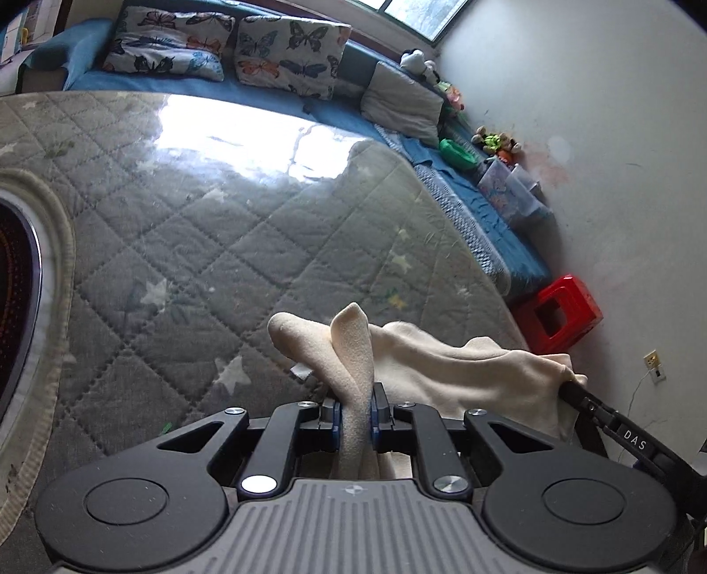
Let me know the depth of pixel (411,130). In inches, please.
72.0 in

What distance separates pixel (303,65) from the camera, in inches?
54.8 in

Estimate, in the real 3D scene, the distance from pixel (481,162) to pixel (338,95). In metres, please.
1.006 m

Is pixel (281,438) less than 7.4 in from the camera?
Yes

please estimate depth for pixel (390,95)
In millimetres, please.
1750 mm

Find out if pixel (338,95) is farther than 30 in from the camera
Yes

